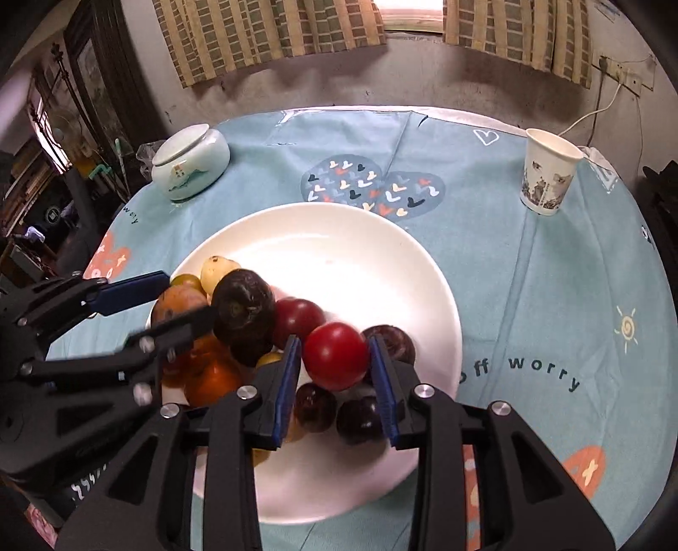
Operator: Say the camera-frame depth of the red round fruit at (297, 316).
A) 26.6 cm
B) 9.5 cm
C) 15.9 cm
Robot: C
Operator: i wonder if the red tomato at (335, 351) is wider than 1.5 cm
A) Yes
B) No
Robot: A
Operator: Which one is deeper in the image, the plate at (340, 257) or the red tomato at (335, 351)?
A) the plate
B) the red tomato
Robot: A
